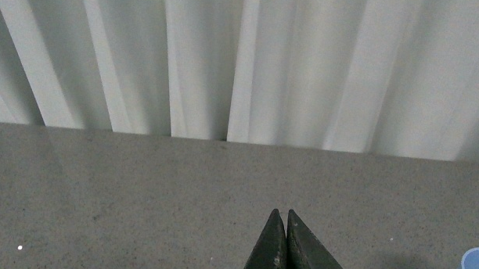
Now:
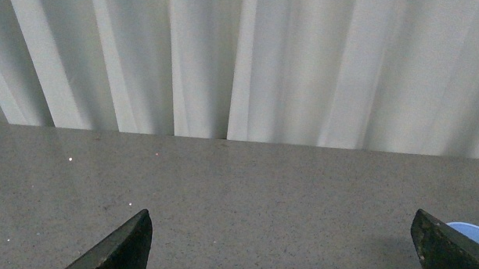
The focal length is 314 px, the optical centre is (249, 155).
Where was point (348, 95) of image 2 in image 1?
[357, 95]
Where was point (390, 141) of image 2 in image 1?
[401, 144]
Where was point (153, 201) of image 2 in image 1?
[147, 210]
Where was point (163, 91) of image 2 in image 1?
[159, 90]
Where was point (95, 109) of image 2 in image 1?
[88, 108]
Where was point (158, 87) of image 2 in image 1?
[154, 85]
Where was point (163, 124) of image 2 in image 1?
[160, 124]
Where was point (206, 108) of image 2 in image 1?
[204, 108]
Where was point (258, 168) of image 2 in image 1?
[260, 173]
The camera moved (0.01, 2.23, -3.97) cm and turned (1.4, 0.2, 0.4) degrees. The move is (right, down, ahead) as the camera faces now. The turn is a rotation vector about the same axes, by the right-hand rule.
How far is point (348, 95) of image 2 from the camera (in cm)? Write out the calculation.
In image 1: (357, 95)
Lens distortion: small
Corrected for the turn = (357, 95) rotated by (-1.4, -0.2, -0.4) degrees = (355, 102)
Disparity in x = 355 - 348 = 7 px, too small to triangulate
Depth by eye: about 61.0 cm
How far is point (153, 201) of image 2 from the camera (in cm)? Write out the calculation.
In image 1: (147, 210)
Lens distortion: small
Corrected for the turn = (147, 210) rotated by (-1.4, -0.2, -0.4) degrees = (146, 219)
Disparity in y = 219 - 201 = 18 px
Pixels from centre = 219 - 155 = 64 px
Depth = (focal length * move down - pixels from centre * move ahead) / disparity = (314 * 2.23 - 64 * (-3.97)) / 18 = (700.22 - (-254.08)) / 18 = 954.3 / 18 = 53.0 cm
